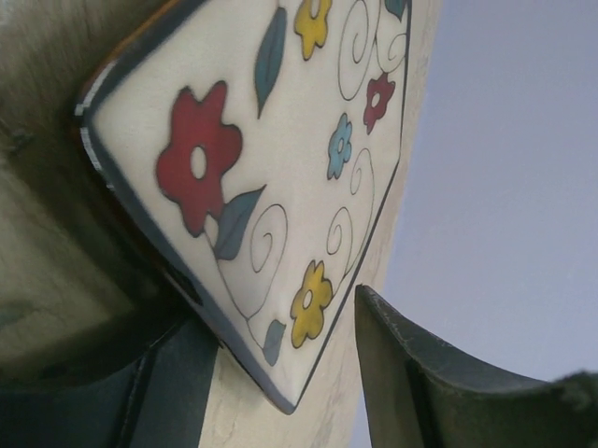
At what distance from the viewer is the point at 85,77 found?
86mm

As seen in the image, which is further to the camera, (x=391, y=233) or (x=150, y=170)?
(x=391, y=233)

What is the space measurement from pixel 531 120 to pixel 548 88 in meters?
0.040

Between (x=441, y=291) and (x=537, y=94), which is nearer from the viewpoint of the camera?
(x=537, y=94)

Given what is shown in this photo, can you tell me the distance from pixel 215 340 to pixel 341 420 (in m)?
0.505

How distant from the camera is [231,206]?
0.124 metres

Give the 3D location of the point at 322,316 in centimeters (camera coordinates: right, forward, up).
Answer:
(1.4, 24.0, -5.5)

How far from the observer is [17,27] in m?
0.073

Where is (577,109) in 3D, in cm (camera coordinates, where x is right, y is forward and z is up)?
(32.1, 45.5, 13.2)

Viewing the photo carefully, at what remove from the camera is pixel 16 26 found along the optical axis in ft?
0.238

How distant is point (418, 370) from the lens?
73mm

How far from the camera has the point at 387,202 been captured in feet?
1.657

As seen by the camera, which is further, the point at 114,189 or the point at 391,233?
the point at 391,233

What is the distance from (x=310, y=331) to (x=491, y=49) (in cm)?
42.4

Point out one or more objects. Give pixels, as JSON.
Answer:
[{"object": "white floral square plate", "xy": [278, 140]}]

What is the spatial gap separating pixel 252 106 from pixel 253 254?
0.052 m

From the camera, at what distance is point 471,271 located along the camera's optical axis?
1.818 feet

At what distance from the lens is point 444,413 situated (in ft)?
0.180
